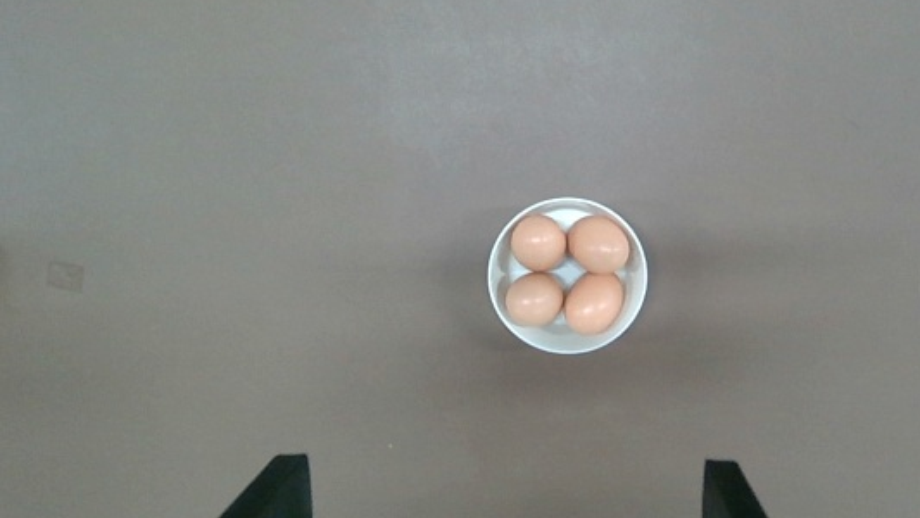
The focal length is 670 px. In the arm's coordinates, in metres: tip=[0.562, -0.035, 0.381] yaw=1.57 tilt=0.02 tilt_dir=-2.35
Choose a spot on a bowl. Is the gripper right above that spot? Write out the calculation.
Bowl: pixel (554, 339)
Where the gripper would land: (543, 263)
Offset right in the image ≈ 0.008 m
Offset up in the image ≈ -0.061 m
Image right, in the arm's axes = (cos(yaw), sin(yaw)) = (cos(1.57), sin(1.57)) = (0.001, 1.000)
Image up, in the arm's axes = (-sin(yaw), cos(yaw)) = (-1.000, 0.001)
Move = offset right × image right + offset up × image up = 0.008 × (0.001, 1.000) + (-0.061) × (-1.000, 0.001) = (0.061, 0.008) m
Goal = tip + move = (0.562, -0.035) + (0.061, 0.008) = (0.623, -0.027) m
Distance to move = √(0.061² + 0.008²) = 0.062 m
Lined up (within 0.02 m)? 0.062 ≥ 0.02, so no
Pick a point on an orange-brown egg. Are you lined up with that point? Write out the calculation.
Orange-brown egg: pixel (535, 297)
Where the gripper would land: (543, 263)
Offset right in the image ≈ -0.006 m
Offset up in the image ≈ -0.026 m
Image right, in the arm's axes = (cos(yaw), sin(yaw)) = (cos(1.57), sin(1.57)) = (0.001, 1.000)
Image up, in the arm's axes = (-sin(yaw), cos(yaw)) = (-1.000, 0.001)
Move = offset right × image right + offset up × image up = -0.006 × (0.001, 1.000) + (-0.026) × (-1.000, 0.001) = (0.026, -0.006) m
Goal = tip + move = (0.562, -0.035) + (0.026, -0.006) = (0.588, -0.041) m
Distance to move = √(0.026² + (-0.006)²) = 0.027 m
Lined up (within 0.02 m)? 0.027 ≥ 0.02, so no
